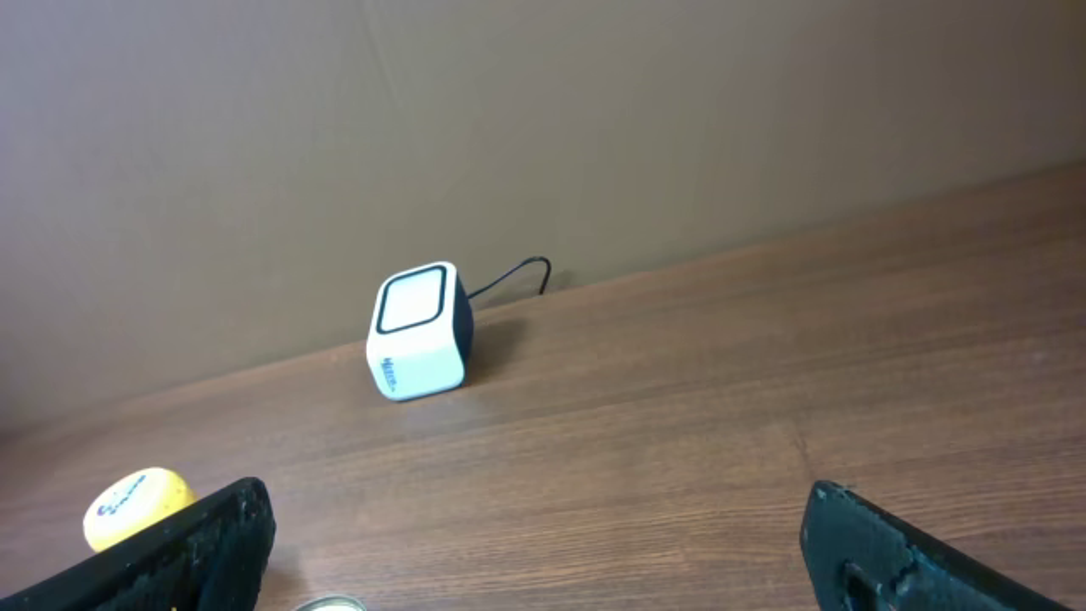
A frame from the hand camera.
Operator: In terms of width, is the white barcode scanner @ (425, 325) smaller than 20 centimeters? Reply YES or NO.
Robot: YES.
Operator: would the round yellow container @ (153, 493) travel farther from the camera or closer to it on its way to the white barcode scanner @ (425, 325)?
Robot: Farther.
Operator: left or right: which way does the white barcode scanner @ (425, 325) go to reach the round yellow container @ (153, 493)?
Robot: Left.
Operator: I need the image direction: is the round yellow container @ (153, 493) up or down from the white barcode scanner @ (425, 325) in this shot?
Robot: Down.
